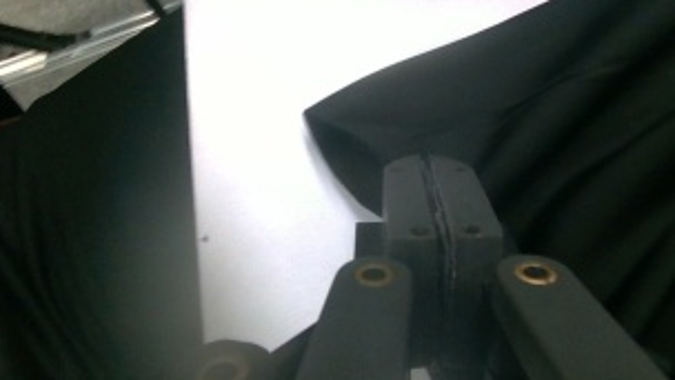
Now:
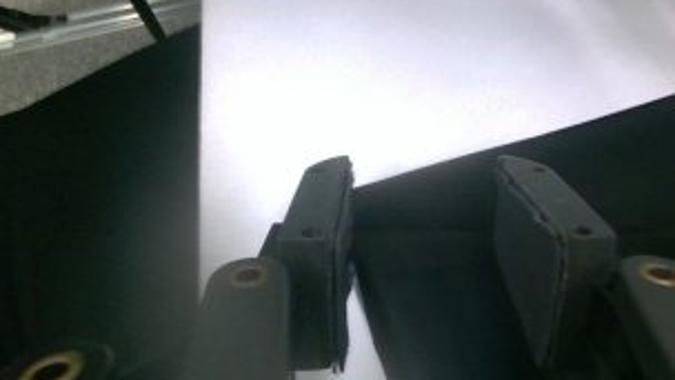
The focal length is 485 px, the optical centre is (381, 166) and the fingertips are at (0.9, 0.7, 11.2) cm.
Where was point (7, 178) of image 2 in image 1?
[46, 149]
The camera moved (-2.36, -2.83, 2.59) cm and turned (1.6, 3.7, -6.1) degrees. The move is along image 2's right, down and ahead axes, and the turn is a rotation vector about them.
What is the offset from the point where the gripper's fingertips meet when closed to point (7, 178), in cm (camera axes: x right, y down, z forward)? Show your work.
Match in image 1: (46, 149)
Lens distortion: small
Corrected for the turn = (46, 149) rotated by (-1.6, -3.7, 6.1) degrees = (1, 123)
Disparity in y = 123 - 178 = -55 px
Pixels from centre = 123 - 166 = -43 px
Depth = (focal length · move down - pixels from centre · move ahead) / disparity = (485 · (-2.83) - (-43) · 2.59) / (-55) = (-1372.55 - (-111.37)) / (-55) = -1261.18 / (-55) = 22.9 cm
Right of the camera ≈ -17.9 cm
Down from the camera ≈ 0.6 cm
Offset = (right, down, depth) - fingertips = (-17.9, 0.6, 22.9) - (0.9, 0.7, 11.2) = (-18.8, -0.1, 11.7) cm
Between the fingers? no
